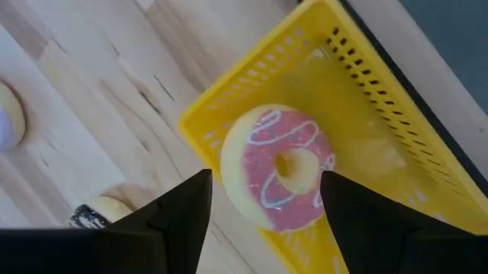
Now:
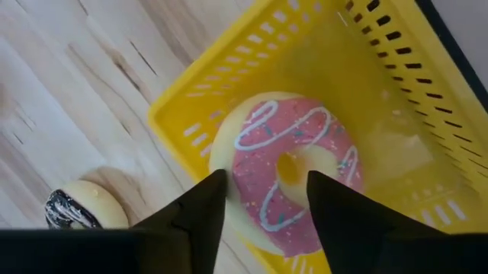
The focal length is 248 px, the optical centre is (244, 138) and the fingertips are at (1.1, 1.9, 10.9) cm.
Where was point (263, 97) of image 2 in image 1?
[269, 107]
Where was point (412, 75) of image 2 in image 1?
[375, 90]
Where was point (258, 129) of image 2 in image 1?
[265, 130]
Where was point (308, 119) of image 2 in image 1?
[302, 128]
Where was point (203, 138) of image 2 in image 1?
[217, 143]
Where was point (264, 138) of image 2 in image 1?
[269, 137]
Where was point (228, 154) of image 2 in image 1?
[240, 147]
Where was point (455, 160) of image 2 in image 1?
[421, 162]
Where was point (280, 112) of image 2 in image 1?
[283, 120]
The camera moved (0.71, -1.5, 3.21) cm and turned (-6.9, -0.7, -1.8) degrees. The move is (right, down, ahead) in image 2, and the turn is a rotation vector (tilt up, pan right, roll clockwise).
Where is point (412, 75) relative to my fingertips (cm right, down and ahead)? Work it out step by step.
Same point in image 1: (375, 90)
Lens distortion: small
With the camera's turn undone = (375, 90) rotated by (6.9, 0.7, 1.8) degrees = (385, 62)
Disparity in x = 385 − 412 = -27 px
Pixels from centre = 385 − 244 = 141 px
Depth = (focal length × move right − pixels from centre × move ahead) / disparity = (248 × 0.71 − 141 × 3.21) / (-27) = (176.08 − 452.61) / (-27) = -276.53 / (-27) = 10.2 cm
Right of the camera = (x − centre x) × depth / focal length = (412 − 244) × 10.2 / 248 = 6.9 cm
Down from the camera = (y − centre y) × depth / focal length = (75 − 138) × 10.2 / 248 = -2.6 cm
Offset = (right, down, depth) − fingertips = (6.9, -2.6, 10.2) − (1.1, 1.9, 10.9) = (5.8, -4.5, -0.7) cm
Between the fingers? no
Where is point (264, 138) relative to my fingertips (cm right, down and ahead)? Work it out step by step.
Same point in image 1: (269, 137)
Lens distortion: small
With the camera's turn undone = (269, 137) rotated by (6.9, 0.7, 1.8) degrees = (273, 108)
Disparity in y = 108 − 138 = -30 px
Pixels from centre = 108 − 138 = -30 px
Depth = (focal length × move down − pixels from centre × move ahead) / disparity = (248 × (-1.5) − (-30) × 3.21) / (-30) = (-372 − (-96.3)) / (-30) = -275.7 / (-30) = 9.2 cm
Right of the camera = (x − centre x) × depth / focal length = (264 − 244) × 9.2 / 248 = 0.7 cm
Down from the camera = (y − centre y) × depth / focal length = (138 − 138) × 9.2 / 248 = 0.0 cm
Offset = (right, down, depth) − fingertips = (0.7, 0.0, 9.2) − (1.1, 1.9, 10.9) = (-0.4, -1.9, -1.7) cm
Between the fingers? no
